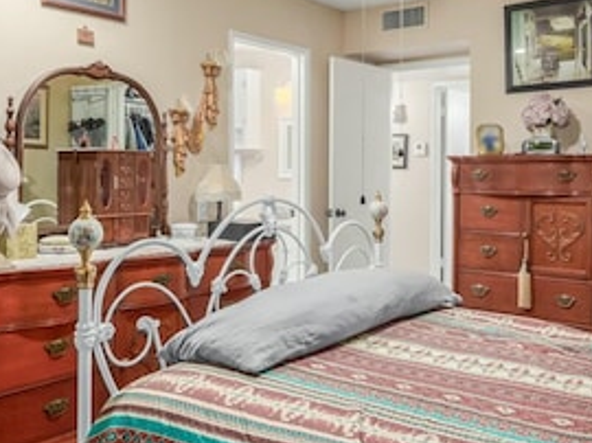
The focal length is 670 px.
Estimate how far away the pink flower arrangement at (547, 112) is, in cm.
441.8
